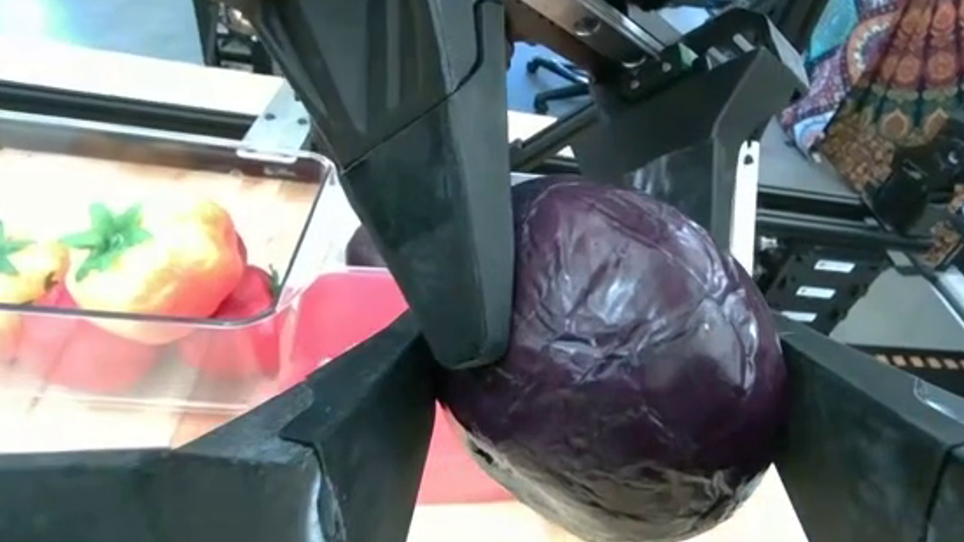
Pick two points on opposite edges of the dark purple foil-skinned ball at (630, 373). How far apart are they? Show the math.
True size ≈ 4.1 cm
Endpoints: (513, 331), (779, 428)
Apparent size = √((779 - 513)² + (428 - 331)²) = 283 px
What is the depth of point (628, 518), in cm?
8.0
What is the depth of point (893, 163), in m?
0.623
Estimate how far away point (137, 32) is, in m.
2.303
